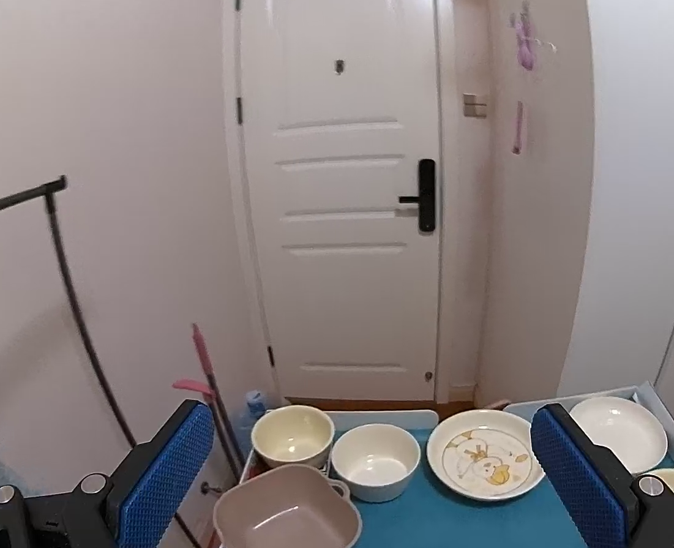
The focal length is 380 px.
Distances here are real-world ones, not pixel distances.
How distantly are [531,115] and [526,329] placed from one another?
21.58 inches

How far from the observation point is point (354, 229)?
133.1cm

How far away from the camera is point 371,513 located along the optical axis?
41.0 cm

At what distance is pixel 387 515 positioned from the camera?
404mm

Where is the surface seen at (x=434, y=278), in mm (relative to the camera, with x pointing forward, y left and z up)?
(1348, -359, -13)

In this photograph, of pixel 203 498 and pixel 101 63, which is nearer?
pixel 101 63

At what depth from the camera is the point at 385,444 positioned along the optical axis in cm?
49.6

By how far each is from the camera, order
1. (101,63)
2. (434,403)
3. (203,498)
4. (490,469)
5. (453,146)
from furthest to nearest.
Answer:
1. (434,403)
2. (453,146)
3. (203,498)
4. (101,63)
5. (490,469)

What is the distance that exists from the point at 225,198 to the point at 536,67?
106.5cm

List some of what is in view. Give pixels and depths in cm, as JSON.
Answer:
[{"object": "beige square bowl", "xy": [285, 525], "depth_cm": 39.2}]

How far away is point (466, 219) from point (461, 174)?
0.537ft

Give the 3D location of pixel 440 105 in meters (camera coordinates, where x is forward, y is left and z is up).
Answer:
(1.149, -0.336, 0.581)

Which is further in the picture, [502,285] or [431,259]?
[431,259]

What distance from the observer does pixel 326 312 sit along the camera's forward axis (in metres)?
1.442

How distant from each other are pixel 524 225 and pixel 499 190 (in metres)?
0.272

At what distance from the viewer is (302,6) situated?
43.26 inches

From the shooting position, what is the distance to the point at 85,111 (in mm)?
596

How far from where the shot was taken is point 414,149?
1.214m
